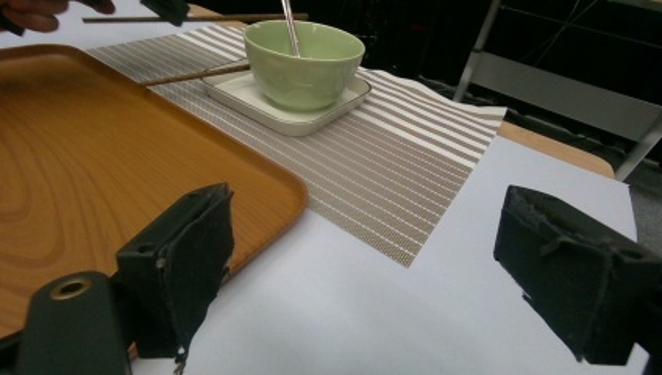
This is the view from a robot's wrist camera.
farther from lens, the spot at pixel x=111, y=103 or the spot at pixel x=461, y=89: The spot at pixel x=461, y=89.
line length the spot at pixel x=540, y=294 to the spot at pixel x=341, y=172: 221 millimetres.
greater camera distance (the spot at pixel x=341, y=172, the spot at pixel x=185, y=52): The spot at pixel x=185, y=52.
